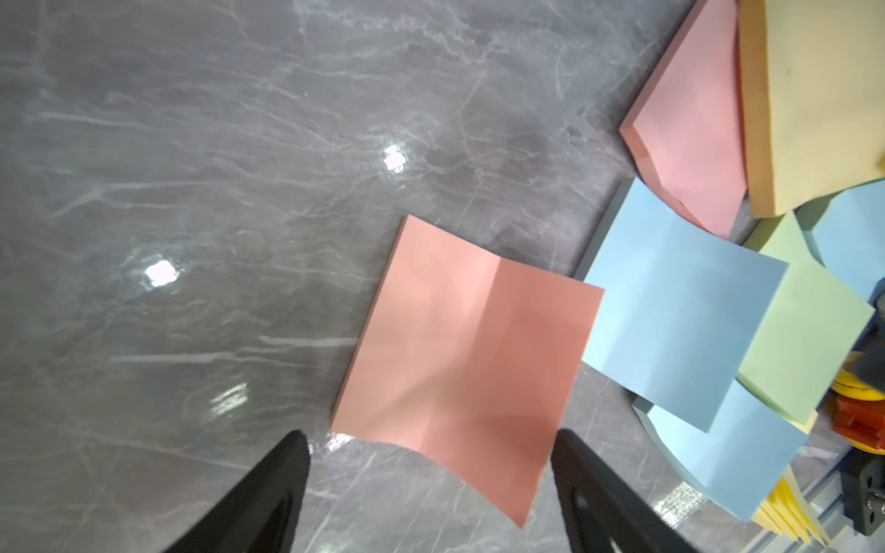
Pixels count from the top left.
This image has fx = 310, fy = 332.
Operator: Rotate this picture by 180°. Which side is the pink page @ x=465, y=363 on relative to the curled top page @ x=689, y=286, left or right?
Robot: right
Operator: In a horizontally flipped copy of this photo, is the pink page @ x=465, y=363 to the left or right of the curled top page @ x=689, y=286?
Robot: right
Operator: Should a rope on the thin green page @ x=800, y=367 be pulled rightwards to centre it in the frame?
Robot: no
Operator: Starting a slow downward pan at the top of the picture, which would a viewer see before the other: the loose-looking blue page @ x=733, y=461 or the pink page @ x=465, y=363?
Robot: the pink page
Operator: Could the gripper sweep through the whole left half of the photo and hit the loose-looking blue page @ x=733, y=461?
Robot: no
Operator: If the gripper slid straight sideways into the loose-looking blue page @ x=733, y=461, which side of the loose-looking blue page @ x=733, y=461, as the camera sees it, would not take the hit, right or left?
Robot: right
